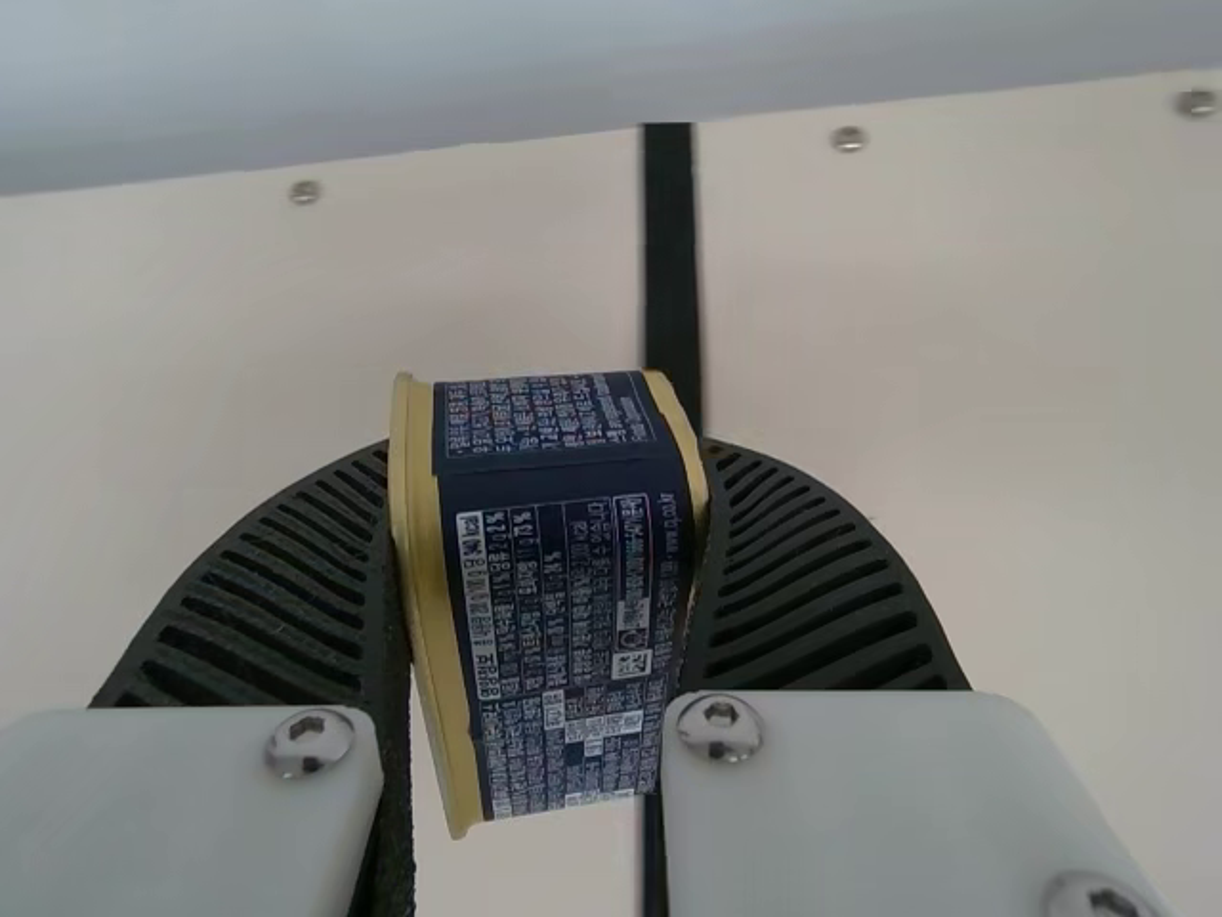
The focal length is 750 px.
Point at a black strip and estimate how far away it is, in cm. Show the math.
Location: (673, 287)
Edges: (643, 280), (697, 279)
Size in pixels = √((697 − 643)² + (280 − 279)²) = 54 px
Physical size ≈ 2.2 cm
Depth = focal length × physical size ÷ size in pixels = 750 × 2.2 ÷ 54 = 30.6 cm
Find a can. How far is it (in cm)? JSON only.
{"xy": [548, 495], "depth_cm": 10.3}
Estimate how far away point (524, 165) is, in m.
0.346
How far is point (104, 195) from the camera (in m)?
0.379
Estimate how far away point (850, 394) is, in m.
0.284
